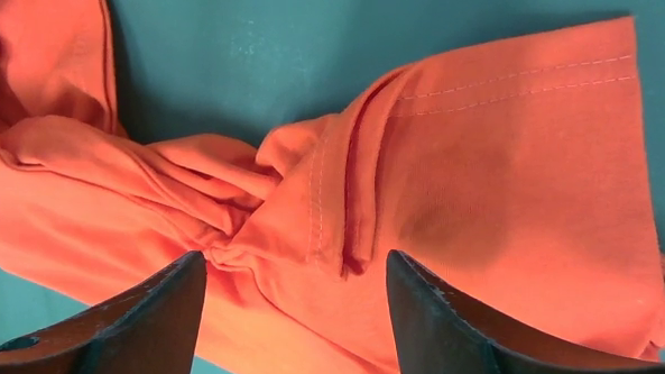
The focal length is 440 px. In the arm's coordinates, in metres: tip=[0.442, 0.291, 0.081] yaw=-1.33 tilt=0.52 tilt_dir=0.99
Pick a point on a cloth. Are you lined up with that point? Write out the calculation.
Cloth: at (489, 161)
Where the gripper would land: (318, 225)
Gap right in the image ≈ 0.056 m
Gap up in the image ≈ 0.028 m
Image right, in the arm's axes = (cos(yaw), sin(yaw)) = (cos(-1.33), sin(-1.33)) = (0.238, -0.971)
Image up, in the arm's axes = (-sin(yaw), cos(yaw)) = (0.971, 0.238)
Move = gap right · image right + gap up · image up = 0.056 · (0.238, -0.971) + 0.028 · (0.971, 0.238) = (0.041, -0.048) m
New position = tip + move = (0.442, 0.291) + (0.041, -0.048) = (0.483, 0.243) m
Distance to move = √(0.041² + (-0.048)²) = 0.063 m
Lined up (within 0.02 m)? 0.063 ≥ 0.02, so no
